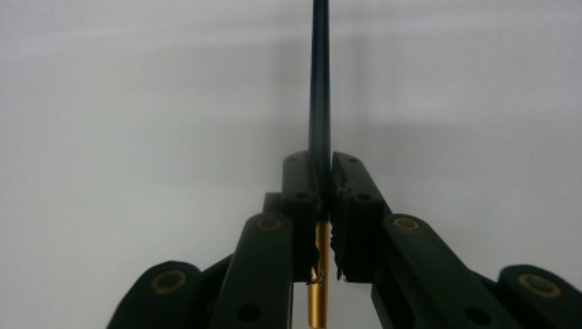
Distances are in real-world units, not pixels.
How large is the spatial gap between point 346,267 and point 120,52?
181 millimetres

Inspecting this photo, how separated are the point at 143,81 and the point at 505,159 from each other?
7.69 inches

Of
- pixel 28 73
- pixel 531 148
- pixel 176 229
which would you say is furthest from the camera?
pixel 28 73

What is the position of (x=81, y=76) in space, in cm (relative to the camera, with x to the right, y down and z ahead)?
(-12.8, -5.4, 18.2)

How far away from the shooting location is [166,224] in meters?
0.165

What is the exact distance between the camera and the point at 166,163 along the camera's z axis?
16.8cm

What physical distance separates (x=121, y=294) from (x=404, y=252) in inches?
6.68

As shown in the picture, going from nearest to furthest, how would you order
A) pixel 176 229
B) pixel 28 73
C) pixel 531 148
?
pixel 531 148
pixel 176 229
pixel 28 73

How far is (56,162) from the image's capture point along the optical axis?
0.592 feet

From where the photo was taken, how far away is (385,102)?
0.489 ft

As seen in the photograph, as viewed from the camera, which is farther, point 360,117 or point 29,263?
point 29,263

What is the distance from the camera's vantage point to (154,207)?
16.7 centimetres

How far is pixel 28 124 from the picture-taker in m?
0.186

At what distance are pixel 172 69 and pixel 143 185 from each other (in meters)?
0.069

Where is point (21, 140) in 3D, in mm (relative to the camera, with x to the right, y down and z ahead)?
(-169, -15, 186)

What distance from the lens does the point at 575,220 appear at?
5.20 inches

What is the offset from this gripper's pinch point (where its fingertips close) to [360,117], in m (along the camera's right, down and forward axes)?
(0.026, -0.030, 0.038)

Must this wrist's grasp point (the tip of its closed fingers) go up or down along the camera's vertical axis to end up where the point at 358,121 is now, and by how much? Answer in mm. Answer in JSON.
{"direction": "up", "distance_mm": 28}

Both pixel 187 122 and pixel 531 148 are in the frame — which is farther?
pixel 187 122

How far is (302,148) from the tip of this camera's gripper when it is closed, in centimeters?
4.5

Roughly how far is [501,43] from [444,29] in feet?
0.089

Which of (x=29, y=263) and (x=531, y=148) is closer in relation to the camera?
(x=531, y=148)

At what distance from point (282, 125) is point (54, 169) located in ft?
0.471

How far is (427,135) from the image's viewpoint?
14.5 cm

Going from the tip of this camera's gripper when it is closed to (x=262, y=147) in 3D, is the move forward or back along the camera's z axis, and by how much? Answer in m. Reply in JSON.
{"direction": "forward", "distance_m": 0.046}

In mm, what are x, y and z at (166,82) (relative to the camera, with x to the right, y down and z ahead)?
(-71, -47, 171)

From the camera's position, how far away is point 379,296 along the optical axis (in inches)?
2.81
